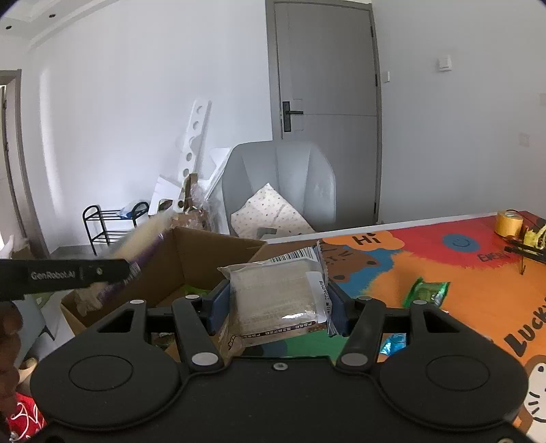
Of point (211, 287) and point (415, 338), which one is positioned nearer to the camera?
point (415, 338)

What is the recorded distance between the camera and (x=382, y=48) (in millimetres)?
1498

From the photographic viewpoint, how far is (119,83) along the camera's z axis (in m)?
1.486

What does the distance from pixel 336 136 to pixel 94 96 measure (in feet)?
6.669

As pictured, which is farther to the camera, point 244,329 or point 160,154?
point 160,154

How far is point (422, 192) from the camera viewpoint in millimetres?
1397

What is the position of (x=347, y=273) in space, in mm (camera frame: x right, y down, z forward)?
(108, 78, 398)

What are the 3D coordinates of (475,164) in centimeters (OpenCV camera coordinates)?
(91.1, -28.6, 91.2)

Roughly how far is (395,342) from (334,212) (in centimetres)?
83.0

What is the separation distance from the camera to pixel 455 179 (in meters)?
1.079

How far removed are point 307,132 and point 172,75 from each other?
111.7 cm

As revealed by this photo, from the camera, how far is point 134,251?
202 mm

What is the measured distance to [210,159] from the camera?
1764mm

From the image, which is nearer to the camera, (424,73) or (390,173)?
(424,73)

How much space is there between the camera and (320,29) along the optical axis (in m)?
1.503

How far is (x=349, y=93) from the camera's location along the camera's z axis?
5.629 feet

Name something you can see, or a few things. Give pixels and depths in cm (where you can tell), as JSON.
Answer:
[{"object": "flat clear-wrapped snack pack", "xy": [277, 300]}, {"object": "bright mat", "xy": [443, 269], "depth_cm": 37.4}]

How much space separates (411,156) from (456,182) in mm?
468
